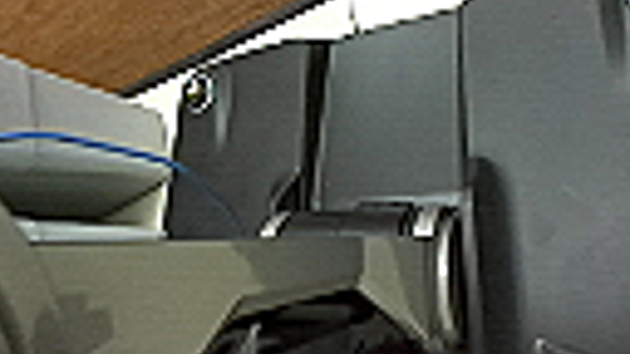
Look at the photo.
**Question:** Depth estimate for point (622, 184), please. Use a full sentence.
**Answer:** The distance between the lens and point (622, 184) is 36.4 centimetres.

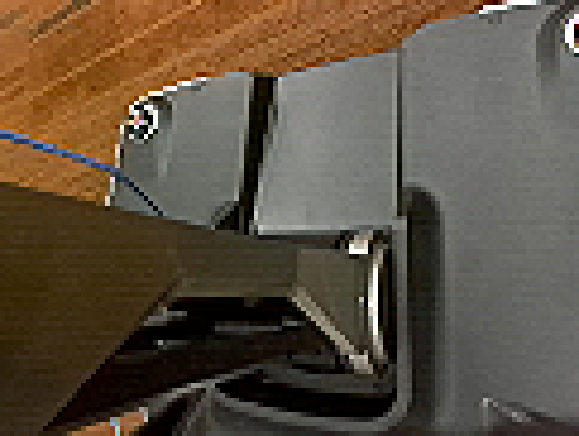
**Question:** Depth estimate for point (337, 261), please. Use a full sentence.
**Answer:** The distance between the lens and point (337, 261) is 30.3 centimetres.

